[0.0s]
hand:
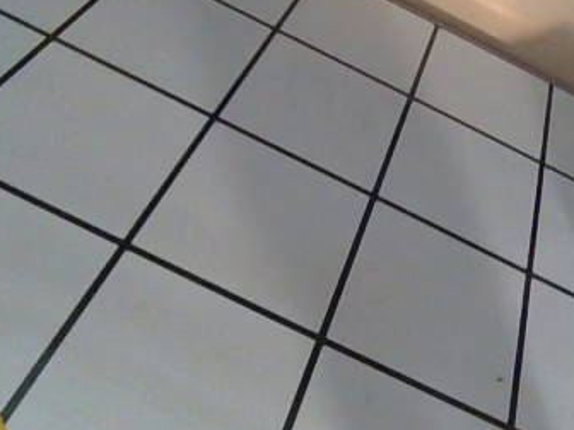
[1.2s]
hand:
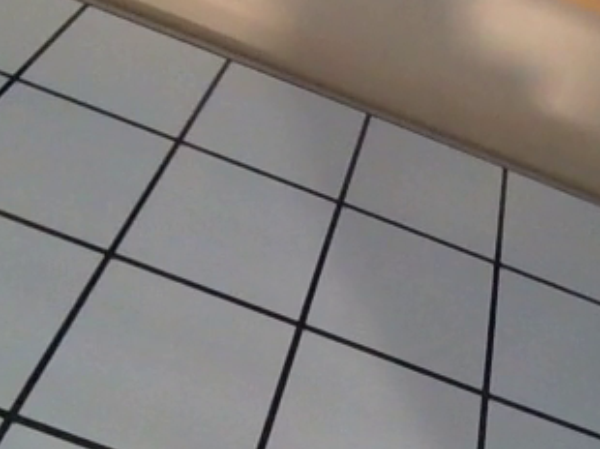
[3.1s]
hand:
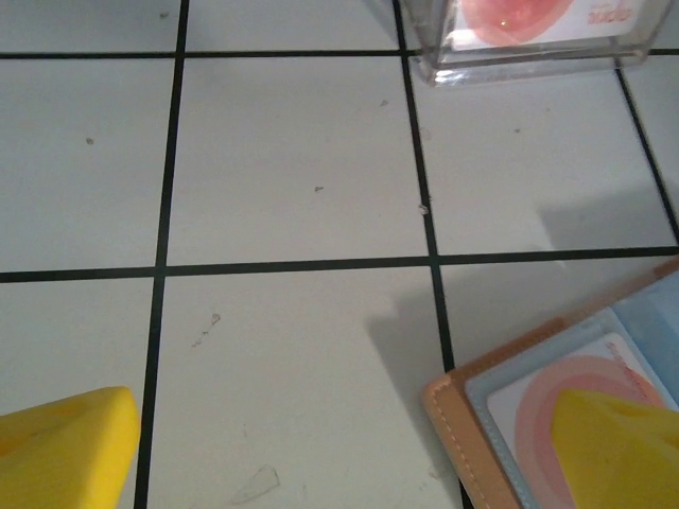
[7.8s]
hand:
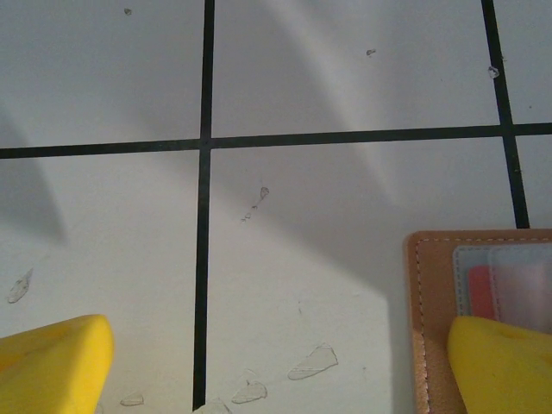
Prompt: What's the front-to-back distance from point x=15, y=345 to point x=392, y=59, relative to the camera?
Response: Point x=392, y=59 sits 0.044 meters further back.

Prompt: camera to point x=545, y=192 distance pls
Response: Maybe 0.104 meters.

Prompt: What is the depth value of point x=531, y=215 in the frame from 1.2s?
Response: Depth: 0.494 meters.

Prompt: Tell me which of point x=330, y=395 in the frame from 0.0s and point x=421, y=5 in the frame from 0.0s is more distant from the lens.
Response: Point x=421, y=5 in the frame from 0.0s, by depth.

